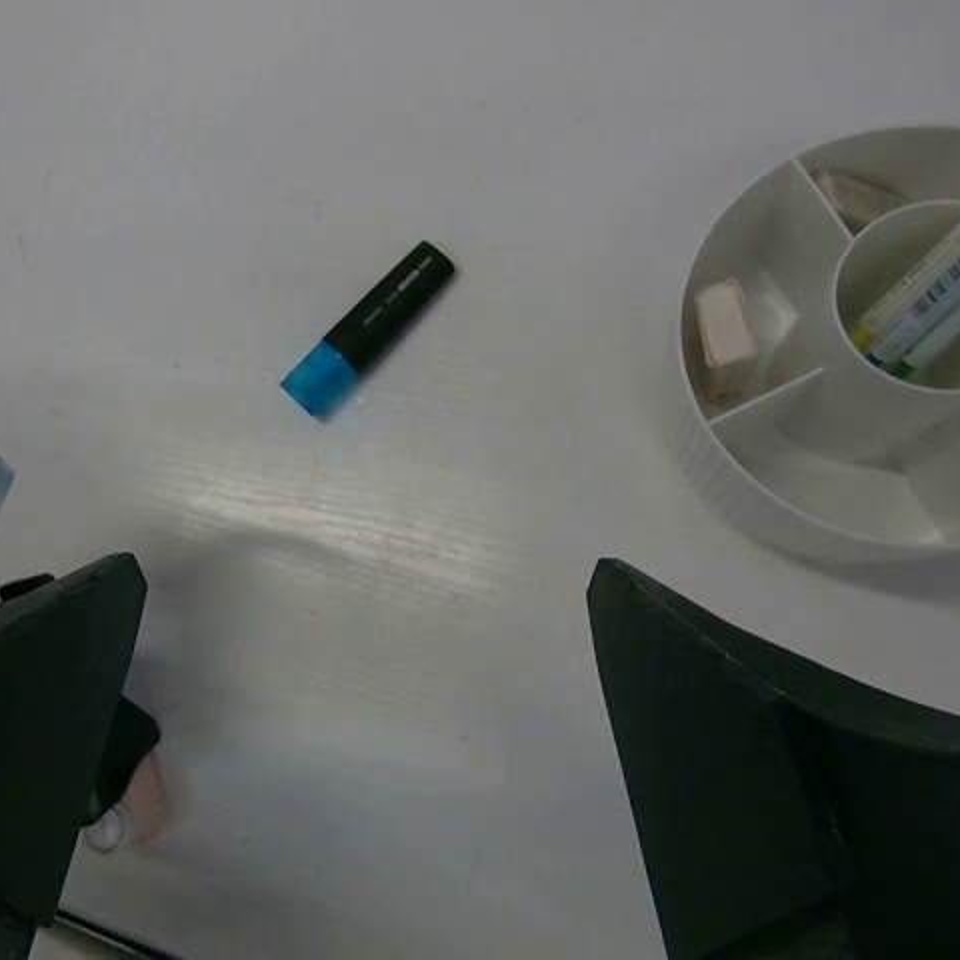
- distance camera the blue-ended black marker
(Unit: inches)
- 15 in
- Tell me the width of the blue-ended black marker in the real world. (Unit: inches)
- 1 in
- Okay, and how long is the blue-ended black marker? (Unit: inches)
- 4 in
